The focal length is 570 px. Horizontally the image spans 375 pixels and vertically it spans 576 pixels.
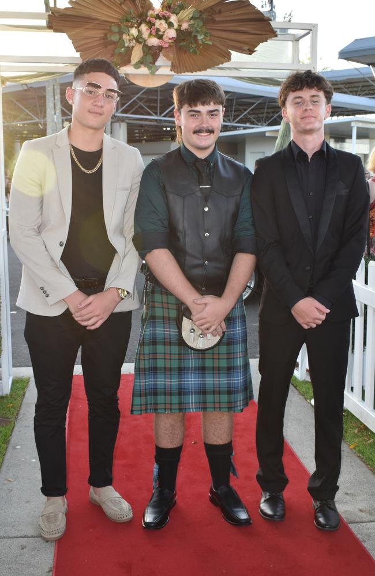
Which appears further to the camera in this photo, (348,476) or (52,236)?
(348,476)

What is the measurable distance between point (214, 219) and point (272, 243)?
28 cm

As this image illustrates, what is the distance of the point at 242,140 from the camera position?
19031mm

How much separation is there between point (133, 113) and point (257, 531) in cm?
2869

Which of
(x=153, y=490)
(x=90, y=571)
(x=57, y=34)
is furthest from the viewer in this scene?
(x=57, y=34)

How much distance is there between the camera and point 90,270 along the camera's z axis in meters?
2.57

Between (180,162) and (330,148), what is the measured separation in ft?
2.23

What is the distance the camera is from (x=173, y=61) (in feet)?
10.6

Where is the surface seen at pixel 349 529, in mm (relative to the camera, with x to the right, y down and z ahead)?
(742, 1103, 2588)

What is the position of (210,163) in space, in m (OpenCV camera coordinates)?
(0.10, -0.57, 2.57)

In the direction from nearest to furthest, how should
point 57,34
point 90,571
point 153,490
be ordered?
point 90,571, point 153,490, point 57,34

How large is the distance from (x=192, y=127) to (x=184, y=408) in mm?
1291

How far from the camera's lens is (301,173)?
2.54 metres

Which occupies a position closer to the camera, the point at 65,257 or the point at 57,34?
the point at 65,257

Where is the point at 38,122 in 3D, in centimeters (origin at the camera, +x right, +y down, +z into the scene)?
(-774, -858, 2941)

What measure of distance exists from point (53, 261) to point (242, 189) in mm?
908

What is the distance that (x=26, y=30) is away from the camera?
3.68 m

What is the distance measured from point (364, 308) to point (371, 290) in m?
0.41

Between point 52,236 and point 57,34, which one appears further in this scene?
point 57,34

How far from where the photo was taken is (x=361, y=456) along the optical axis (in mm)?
3361

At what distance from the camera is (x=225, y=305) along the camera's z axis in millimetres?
2521

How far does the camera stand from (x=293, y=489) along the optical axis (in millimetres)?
2934

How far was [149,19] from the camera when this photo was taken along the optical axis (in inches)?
115
